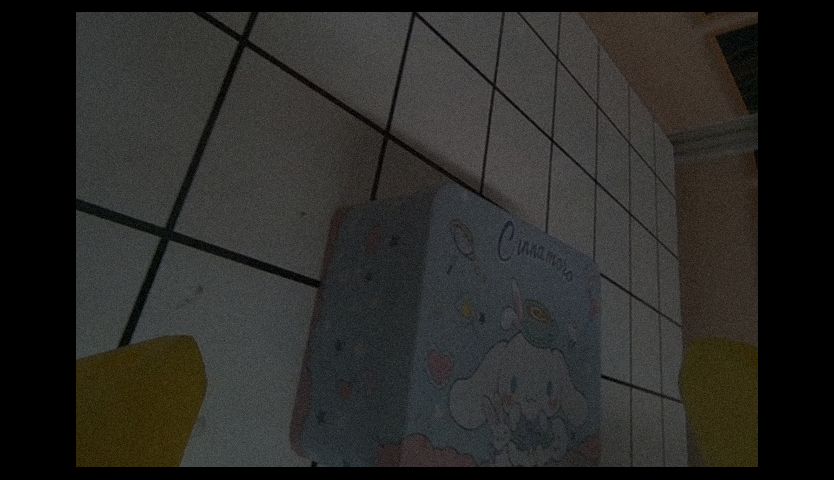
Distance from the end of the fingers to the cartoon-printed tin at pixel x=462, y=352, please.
121mm
